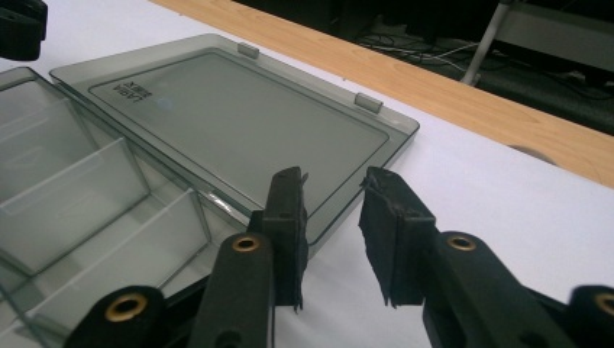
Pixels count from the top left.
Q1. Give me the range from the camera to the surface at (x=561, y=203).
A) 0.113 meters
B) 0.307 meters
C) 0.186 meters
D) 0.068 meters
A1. C)

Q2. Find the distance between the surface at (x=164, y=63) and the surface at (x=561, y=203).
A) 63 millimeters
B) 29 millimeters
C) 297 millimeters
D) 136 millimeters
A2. C)

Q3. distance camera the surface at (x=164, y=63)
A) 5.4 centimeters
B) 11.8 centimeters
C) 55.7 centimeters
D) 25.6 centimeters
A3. D)

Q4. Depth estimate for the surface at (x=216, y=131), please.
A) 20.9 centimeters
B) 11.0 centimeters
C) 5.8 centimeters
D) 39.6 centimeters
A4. A)

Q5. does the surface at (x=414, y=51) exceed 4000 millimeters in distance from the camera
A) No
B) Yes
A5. A)

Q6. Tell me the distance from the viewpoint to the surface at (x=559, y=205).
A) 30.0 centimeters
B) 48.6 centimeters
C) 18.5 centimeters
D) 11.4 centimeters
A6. C)

